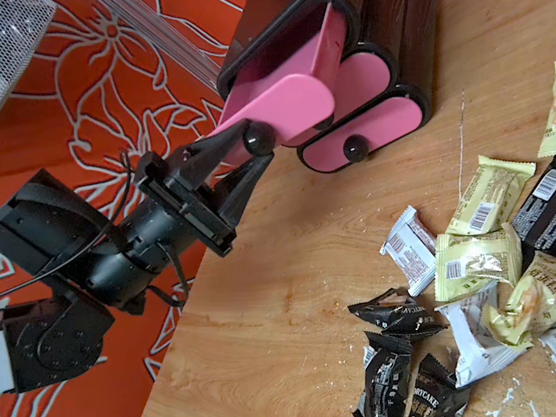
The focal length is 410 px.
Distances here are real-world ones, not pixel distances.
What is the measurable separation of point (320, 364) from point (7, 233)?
0.954ft

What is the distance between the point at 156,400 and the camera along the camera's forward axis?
0.687 m

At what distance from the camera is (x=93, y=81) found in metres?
0.844

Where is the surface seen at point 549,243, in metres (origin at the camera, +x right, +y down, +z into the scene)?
(0.196, 0.022, 0.260)

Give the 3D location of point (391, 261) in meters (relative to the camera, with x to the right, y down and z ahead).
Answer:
(0.117, 0.051, 0.401)

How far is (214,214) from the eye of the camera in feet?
1.335

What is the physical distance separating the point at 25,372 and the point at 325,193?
0.361 metres

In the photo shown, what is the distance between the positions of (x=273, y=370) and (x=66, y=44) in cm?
65.6

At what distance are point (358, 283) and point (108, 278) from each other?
23.8cm

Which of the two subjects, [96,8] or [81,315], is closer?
[81,315]

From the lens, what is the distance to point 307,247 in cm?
54.2

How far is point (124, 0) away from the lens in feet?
2.858

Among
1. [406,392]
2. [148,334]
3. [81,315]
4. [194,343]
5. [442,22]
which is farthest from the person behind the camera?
[148,334]

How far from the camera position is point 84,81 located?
0.836m

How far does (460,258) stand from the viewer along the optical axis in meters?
0.300

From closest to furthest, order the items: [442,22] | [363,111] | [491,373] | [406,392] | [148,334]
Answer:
[491,373], [406,392], [363,111], [442,22], [148,334]

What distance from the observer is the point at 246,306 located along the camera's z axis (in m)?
0.594

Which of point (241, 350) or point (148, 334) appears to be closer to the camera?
point (241, 350)

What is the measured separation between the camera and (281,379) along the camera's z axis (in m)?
0.455

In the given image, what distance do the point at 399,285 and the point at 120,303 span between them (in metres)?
0.269

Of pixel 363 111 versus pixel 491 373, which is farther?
pixel 363 111

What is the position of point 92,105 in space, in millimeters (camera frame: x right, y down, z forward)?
(-311, -161, 836)

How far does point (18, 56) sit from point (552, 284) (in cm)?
69.3
